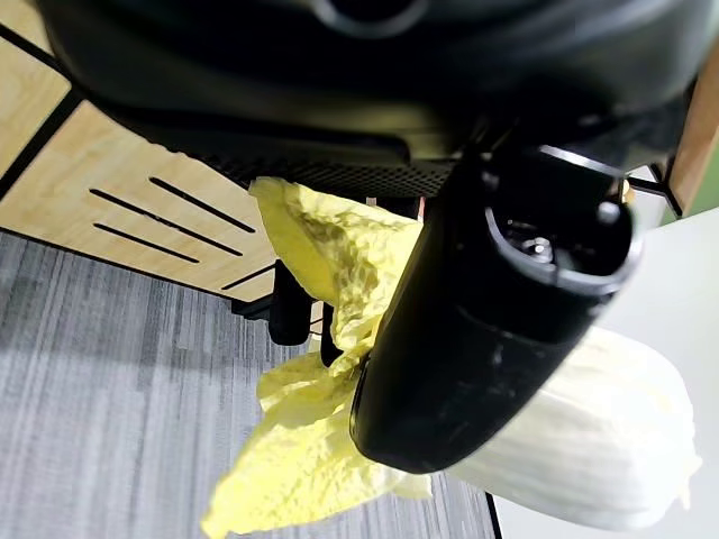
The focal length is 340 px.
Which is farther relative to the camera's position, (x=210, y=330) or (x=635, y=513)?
(x=210, y=330)

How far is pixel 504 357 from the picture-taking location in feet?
0.210

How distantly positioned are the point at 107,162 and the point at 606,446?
0.639 metres

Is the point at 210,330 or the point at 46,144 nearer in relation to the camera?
the point at 46,144

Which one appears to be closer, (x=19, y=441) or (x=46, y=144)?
(x=46, y=144)

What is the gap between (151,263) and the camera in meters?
0.763

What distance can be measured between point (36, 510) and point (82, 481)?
75 millimetres

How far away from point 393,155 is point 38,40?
497 mm

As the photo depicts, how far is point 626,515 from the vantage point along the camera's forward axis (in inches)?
4.32

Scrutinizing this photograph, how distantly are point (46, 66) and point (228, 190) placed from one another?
0.856 feet

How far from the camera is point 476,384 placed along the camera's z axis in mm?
70

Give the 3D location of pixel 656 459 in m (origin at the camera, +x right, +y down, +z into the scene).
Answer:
(0.091, 0.057, 0.111)

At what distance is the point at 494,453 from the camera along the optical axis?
124 millimetres

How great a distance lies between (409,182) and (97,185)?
638 millimetres

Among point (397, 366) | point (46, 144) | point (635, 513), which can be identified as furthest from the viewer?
point (46, 144)

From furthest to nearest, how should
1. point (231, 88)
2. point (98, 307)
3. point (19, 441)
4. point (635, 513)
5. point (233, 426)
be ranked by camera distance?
point (233, 426)
point (98, 307)
point (19, 441)
point (635, 513)
point (231, 88)

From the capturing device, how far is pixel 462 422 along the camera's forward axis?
0.078 metres

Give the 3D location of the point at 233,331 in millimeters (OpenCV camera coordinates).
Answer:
(-425, 147, 1018)

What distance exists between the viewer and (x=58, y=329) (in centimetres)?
67.5

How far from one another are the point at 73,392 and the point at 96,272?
0.263 metres

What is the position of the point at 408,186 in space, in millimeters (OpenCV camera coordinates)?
(8, -24, 86)

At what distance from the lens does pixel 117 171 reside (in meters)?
0.512

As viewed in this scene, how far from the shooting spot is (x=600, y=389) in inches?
4.57
